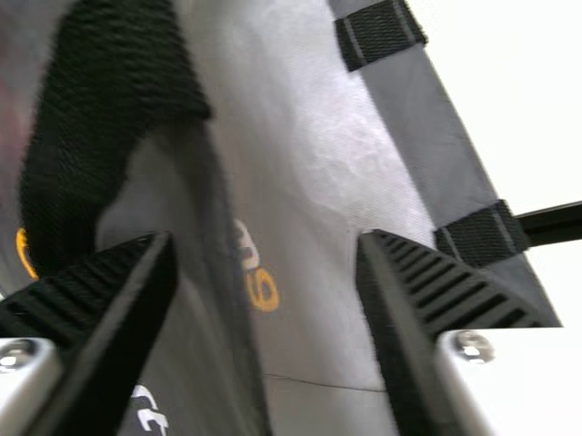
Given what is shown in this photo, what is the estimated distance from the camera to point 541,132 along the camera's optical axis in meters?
0.409

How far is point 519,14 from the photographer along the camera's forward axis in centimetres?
39.7

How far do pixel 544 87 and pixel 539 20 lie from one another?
0.233 feet

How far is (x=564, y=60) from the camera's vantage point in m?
0.379

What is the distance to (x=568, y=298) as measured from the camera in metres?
0.430

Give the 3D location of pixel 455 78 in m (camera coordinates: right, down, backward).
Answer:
(0.216, -0.183, -0.467)

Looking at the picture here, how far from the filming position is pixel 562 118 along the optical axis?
0.392 metres

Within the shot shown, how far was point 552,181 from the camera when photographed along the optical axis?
41.3 cm

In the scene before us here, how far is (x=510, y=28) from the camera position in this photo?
0.407 m

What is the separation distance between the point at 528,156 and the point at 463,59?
148 millimetres

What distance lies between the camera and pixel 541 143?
412 millimetres

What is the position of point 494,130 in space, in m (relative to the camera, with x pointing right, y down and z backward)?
(0.256, -0.110, -0.447)
